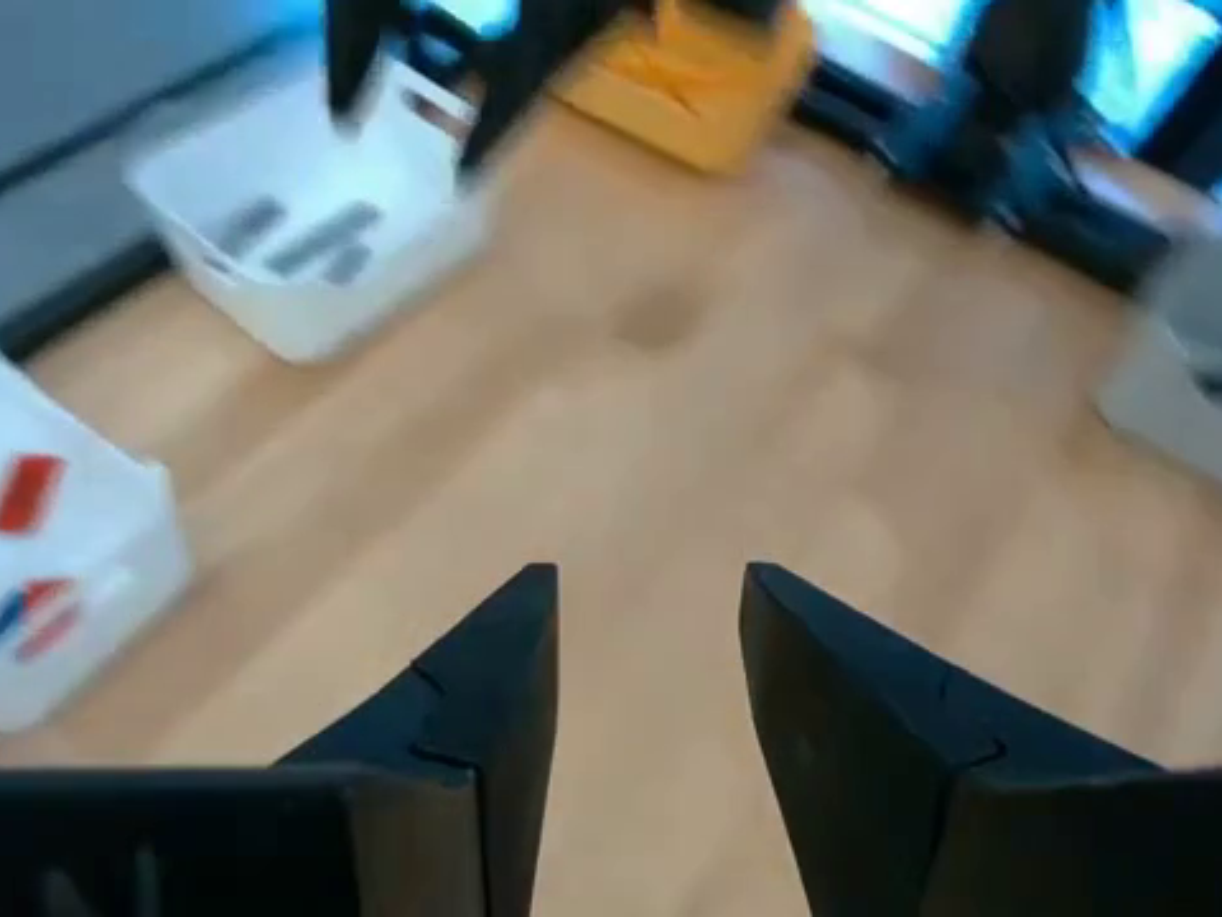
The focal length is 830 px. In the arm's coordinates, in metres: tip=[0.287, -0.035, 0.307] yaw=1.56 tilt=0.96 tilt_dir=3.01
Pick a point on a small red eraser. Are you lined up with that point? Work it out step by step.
Small red eraser: at (16, 513)
Where the gripper would land if lowered straight down: (472, 906)
Offset right in the image ≈ -0.255 m
Offset up in the image ≈ 0.180 m
Image right, in the arm's axes = (cos(yaw), sin(yaw)) = (cos(1.56), sin(1.56)) = (0.011, 1.000)
Image up, in the arm's axes = (-sin(yaw), cos(yaw)) = (-1.000, 0.011)
Move = offset right × image right + offset up × image up = -0.255 × (0.011, 1.000) + 0.180 × (-1.000, 0.011) = (-0.183, -0.253) m
Target = tip + move = (0.287, -0.035) + (-0.183, -0.253) = (0.104, -0.288) m
Length of the move = √((-0.183)² + (-0.253)²) = 0.312 m
Lined up (within 0.02 m)? 0.312 ≥ 0.02, so no
